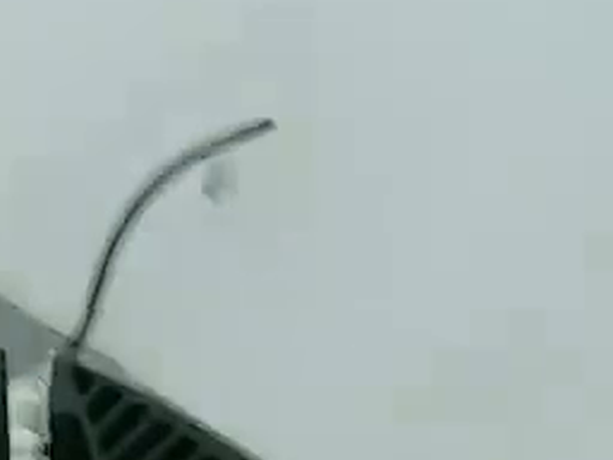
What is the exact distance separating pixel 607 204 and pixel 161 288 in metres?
0.253

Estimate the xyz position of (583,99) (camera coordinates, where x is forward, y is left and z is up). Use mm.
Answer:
(582, -138, 67)

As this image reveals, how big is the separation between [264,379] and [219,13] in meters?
0.231

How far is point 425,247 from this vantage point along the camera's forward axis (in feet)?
2.005

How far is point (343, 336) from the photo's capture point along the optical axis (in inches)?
24.88

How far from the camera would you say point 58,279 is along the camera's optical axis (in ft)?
1.802

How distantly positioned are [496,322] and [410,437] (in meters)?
0.096

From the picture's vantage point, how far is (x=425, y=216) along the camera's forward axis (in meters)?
0.596

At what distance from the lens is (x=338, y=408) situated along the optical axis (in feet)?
2.188

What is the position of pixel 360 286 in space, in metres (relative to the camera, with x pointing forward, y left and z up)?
(0.613, -0.029, -0.031)

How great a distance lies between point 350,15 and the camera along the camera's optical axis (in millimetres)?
516

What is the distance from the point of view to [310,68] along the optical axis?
1.721ft

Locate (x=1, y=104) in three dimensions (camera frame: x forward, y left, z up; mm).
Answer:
(483, 140, 58)

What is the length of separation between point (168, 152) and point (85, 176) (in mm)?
43

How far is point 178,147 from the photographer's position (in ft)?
1.733

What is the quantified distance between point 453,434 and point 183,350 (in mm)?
208

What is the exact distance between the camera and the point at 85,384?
4.78 inches

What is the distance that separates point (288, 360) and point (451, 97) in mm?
178
